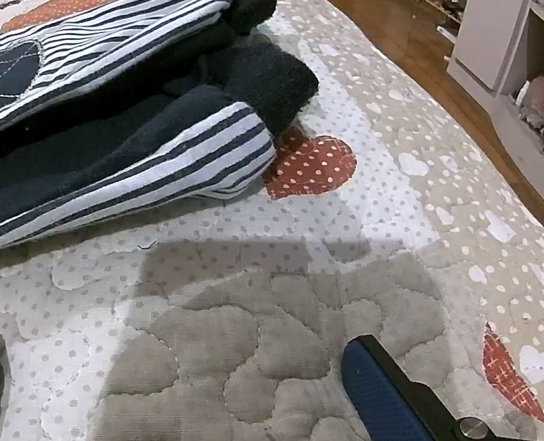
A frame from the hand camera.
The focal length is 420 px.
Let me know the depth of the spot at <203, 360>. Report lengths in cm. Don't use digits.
ten centimetres

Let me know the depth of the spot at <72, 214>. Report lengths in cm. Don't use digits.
ten centimetres

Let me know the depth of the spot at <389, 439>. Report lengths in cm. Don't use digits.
eight centimetres

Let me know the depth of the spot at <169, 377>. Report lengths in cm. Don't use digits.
nine centimetres

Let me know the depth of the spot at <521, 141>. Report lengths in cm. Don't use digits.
one hundred fourteen centimetres

